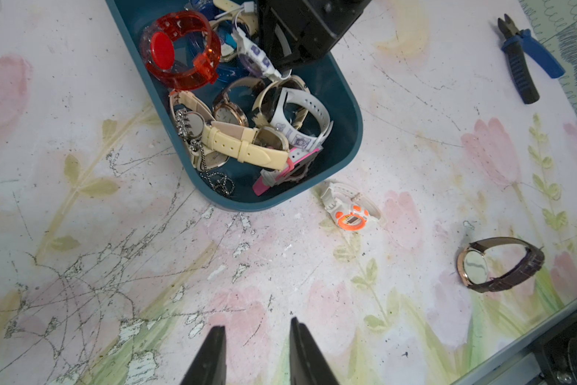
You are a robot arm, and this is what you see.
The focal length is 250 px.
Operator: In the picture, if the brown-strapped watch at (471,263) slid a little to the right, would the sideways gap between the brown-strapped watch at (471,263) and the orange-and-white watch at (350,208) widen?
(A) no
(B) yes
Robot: (B)
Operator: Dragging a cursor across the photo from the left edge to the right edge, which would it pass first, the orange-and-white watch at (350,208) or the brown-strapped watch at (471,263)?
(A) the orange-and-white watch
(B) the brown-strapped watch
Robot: (A)
